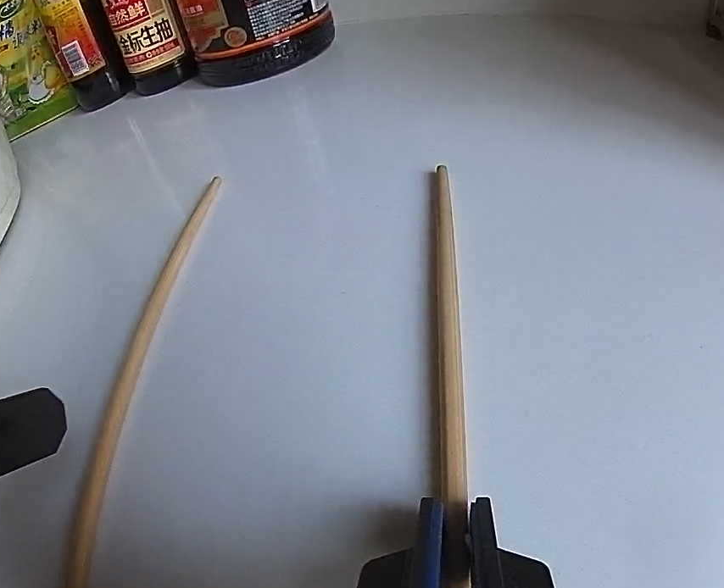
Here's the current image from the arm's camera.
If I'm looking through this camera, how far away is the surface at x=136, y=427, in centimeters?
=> 16.1
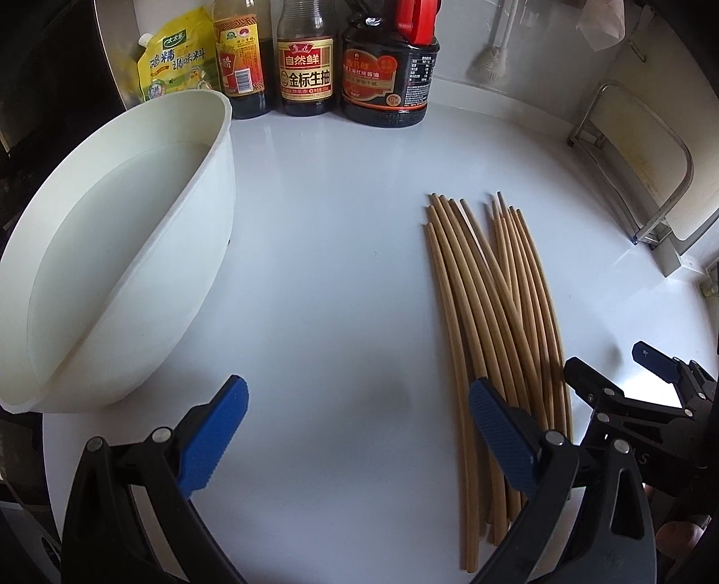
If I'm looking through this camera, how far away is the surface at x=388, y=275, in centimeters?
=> 17.3
